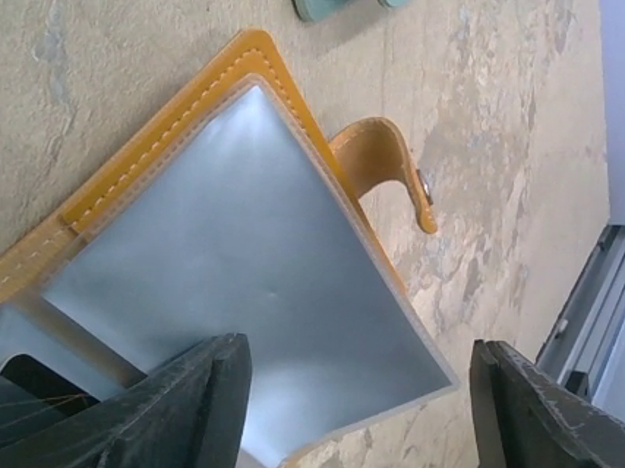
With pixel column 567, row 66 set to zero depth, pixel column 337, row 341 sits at -228 mm.
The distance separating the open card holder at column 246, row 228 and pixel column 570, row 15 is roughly 340 mm.
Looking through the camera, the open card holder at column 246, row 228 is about 144 mm away.
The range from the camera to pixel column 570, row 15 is 394 mm.
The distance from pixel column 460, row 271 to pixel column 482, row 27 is 113 mm.
